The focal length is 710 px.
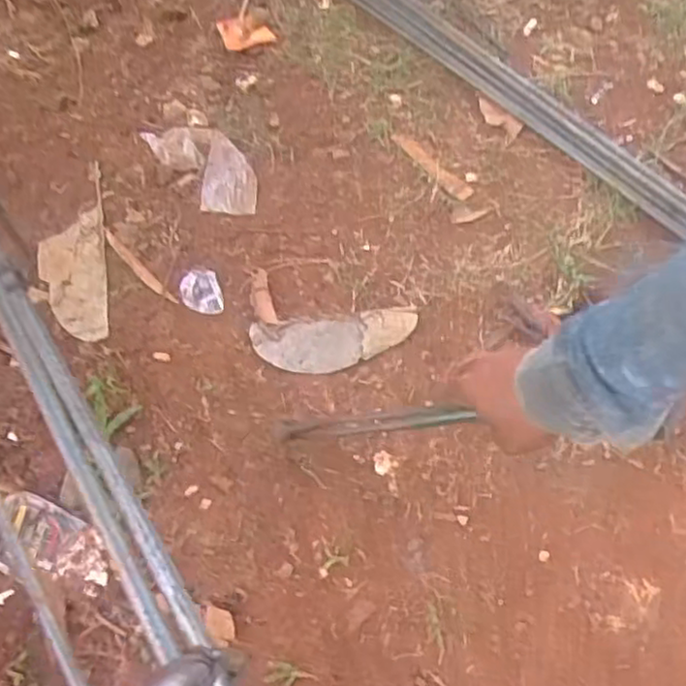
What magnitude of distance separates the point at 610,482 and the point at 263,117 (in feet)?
1.831

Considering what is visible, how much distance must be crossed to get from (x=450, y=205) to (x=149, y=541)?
0.587 metres

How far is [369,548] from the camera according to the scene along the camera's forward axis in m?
0.614

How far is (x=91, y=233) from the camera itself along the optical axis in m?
0.740

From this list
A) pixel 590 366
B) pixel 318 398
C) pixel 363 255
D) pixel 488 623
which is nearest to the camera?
pixel 590 366

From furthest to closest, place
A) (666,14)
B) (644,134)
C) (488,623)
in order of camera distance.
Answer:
1. (666,14)
2. (644,134)
3. (488,623)

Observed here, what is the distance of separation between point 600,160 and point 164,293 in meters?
0.507

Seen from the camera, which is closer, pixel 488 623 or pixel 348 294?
pixel 488 623

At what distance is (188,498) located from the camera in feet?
2.066

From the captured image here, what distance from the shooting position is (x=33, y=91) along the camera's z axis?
86.6 cm

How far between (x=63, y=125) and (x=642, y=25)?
0.748 meters

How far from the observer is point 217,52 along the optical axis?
915 millimetres

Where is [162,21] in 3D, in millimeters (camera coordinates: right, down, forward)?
(-242, -430, 952)

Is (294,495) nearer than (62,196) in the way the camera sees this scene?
Yes

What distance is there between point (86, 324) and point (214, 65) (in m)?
0.402

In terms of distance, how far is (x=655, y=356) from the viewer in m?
0.398

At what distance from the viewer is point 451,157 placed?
82.4 centimetres

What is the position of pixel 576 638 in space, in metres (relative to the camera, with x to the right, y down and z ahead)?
(0.193, 0.244, 0.588)

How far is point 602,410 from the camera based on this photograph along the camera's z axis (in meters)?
0.437

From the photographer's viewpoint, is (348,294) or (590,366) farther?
(348,294)

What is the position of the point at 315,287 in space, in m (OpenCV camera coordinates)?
(-0.029, -0.058, 0.737)

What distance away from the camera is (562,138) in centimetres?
83.3

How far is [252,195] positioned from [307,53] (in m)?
0.250
